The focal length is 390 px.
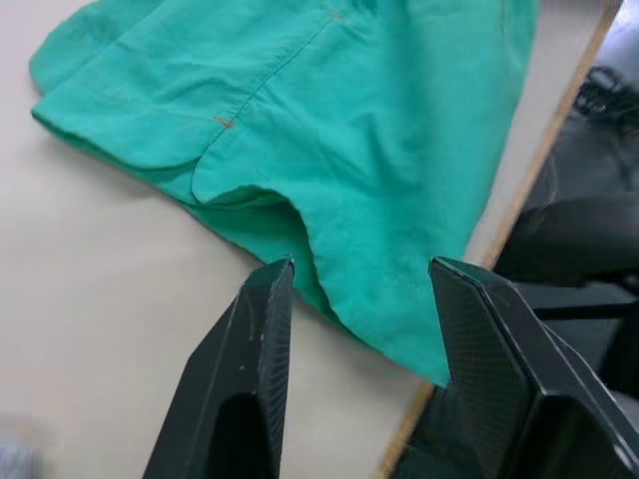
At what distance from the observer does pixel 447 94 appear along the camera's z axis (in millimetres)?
188

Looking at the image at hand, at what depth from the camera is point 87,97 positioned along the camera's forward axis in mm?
187

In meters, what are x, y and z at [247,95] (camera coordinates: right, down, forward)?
(-0.034, -0.068, 0.185)

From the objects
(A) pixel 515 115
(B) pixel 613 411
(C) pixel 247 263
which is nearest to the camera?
(B) pixel 613 411

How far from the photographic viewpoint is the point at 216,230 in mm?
163

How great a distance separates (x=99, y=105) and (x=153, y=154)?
0.044 m

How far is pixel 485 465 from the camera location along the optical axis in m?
0.066

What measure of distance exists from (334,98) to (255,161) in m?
0.056

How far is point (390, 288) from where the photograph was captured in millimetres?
149

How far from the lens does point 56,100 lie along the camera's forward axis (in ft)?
0.614

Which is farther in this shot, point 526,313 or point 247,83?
point 247,83

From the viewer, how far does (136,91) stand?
0.602 ft

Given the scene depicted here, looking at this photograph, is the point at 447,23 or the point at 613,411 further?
the point at 447,23

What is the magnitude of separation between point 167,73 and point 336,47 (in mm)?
89

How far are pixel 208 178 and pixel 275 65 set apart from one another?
0.073m

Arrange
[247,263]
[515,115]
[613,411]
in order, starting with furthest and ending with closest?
[515,115]
[247,263]
[613,411]

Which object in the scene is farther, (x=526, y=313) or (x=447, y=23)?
(x=447, y=23)

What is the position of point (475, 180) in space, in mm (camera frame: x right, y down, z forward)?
(70, -26, 175)

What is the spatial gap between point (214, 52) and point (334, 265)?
130 millimetres

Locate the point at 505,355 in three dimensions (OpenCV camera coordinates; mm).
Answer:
(29, 18, 61)

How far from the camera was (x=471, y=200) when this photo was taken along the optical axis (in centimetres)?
17.1

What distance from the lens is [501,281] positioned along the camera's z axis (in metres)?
0.075

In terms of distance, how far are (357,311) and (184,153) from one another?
0.099 metres
